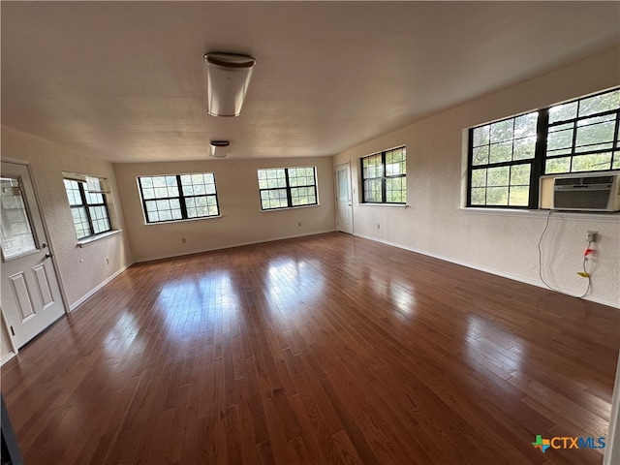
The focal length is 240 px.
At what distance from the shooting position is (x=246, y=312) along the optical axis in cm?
303

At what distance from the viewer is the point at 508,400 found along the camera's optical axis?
1.56 meters

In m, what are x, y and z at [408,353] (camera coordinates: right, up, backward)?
(0.84, -1.03, -2.06)

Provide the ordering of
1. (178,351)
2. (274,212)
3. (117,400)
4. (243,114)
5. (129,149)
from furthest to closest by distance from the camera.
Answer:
1. (274,212)
2. (129,149)
3. (243,114)
4. (178,351)
5. (117,400)

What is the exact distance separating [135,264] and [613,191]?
316 inches

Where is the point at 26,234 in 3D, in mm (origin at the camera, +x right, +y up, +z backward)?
(-3393, -29, -2898)

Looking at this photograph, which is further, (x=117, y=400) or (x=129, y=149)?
(x=129, y=149)

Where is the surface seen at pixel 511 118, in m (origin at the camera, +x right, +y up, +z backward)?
(2.63, 1.48, -3.15)

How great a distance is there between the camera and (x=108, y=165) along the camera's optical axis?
543cm

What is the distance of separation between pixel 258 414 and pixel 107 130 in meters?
3.86

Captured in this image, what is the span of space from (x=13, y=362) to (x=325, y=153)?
21.9 feet

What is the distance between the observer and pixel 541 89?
107 inches

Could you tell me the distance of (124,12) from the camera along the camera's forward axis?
4.34ft

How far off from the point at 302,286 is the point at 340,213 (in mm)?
4385

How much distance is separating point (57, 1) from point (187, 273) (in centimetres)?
428

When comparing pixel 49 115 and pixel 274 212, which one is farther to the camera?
pixel 274 212

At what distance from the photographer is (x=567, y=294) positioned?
108 inches

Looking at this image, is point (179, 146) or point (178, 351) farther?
point (179, 146)

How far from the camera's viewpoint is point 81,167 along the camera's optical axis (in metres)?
4.30

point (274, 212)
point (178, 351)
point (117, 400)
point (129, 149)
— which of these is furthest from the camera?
point (274, 212)

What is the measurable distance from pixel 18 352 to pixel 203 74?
3.36 m

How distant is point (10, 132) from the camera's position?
278 cm

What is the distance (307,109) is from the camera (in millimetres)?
3105
